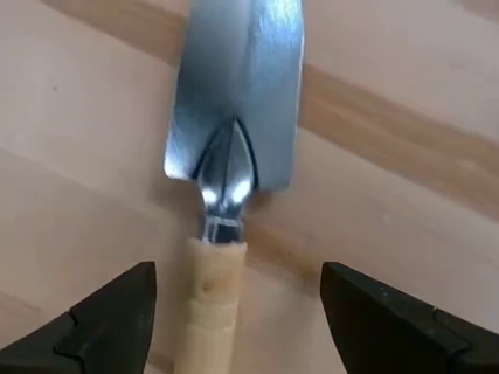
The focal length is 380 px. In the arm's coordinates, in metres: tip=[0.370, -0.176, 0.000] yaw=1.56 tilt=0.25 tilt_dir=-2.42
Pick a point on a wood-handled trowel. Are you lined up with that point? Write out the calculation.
Wood-handled trowel: at (231, 140)
Spot straight below the gripper: (246, 274)
Offset right in the image ≈ -0.004 m
Offset up in the image ≈ 0.038 m
Image right, in the arm's axes = (cos(yaw), sin(yaw)) = (cos(1.56), sin(1.56)) = (0.011, 1.000)
Image up, in the arm's axes = (-sin(yaw), cos(yaw)) = (-1.000, 0.011)
Move = offset right × image right + offset up × image up = -0.004 × (0.011, 1.000) + 0.038 × (-1.000, 0.011) = (-0.038, -0.004) m
Target = tip + move = (0.370, -0.176) + (-0.038, -0.004) = (0.332, -0.180) m
Distance to move = √((-0.038)² + (-0.004)²) = 0.038 m
Lined up (within 0.02 m)? 0.038 ≥ 0.02, so no
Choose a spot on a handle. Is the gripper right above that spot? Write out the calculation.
Handle: at (213, 297)
Spot straight below the gripper: (246, 274)
Offset right in the image ≈ -0.009 m
Offset up in the image ≈ -0.006 m
Image right, in the arm's axes = (cos(yaw), sin(yaw)) = (cos(1.56), sin(1.56)) = (0.011, 1.000)
Image up, in the arm's axes = (-sin(yaw), cos(yaw)) = (-1.000, 0.011)
Move = offset right × image right + offset up × image up = -0.009 × (0.011, 1.000) + (-0.006) × (-1.000, 0.011) = (0.006, -0.009) m
Target = tip + move = (0.370, -0.176) + (0.006, -0.009) = (0.376, -0.185) m
Distance to move = √(0.006² + (-0.009)²) = 0.011 m
Lined up (within 0.02 m)? 0.011 < 0.02, so yes
